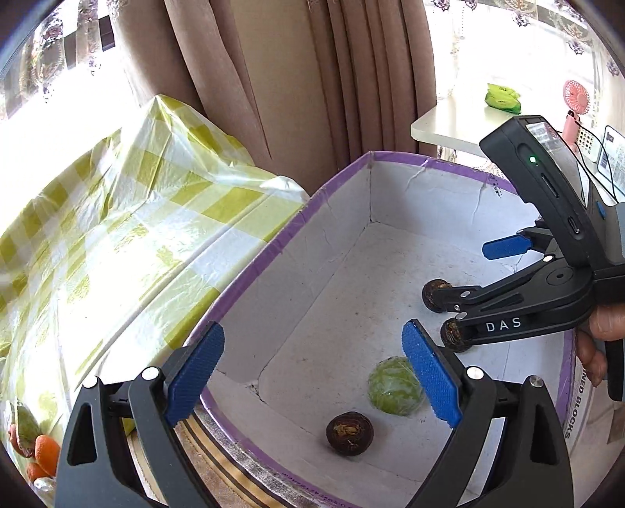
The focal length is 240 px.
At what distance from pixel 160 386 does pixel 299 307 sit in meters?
0.199

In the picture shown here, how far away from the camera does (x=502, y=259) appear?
0.853 feet

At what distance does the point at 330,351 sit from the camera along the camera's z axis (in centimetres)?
23.7

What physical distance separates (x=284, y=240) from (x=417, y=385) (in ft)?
0.550

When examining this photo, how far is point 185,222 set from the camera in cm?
24.7

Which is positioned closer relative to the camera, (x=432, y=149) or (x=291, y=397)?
(x=291, y=397)

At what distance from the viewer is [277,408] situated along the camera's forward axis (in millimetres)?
203

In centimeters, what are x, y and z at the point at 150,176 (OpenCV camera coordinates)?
(-27.6, -13.9, 31.9)

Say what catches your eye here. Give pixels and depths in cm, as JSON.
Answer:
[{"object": "round green fruit", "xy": [396, 385], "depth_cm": 17.2}]

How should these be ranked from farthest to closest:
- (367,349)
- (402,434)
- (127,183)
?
(127,183), (367,349), (402,434)

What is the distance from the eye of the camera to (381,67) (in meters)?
0.492

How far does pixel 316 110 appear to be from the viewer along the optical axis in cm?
68.0

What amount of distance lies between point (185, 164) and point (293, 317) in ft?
0.909

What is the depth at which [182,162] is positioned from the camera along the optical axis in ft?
1.015

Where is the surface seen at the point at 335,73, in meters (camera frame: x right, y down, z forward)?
(0.066, -0.589, 0.595)

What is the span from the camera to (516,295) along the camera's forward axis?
0.299 ft

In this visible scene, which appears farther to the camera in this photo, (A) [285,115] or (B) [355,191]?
(A) [285,115]

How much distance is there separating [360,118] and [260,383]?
0.753 m
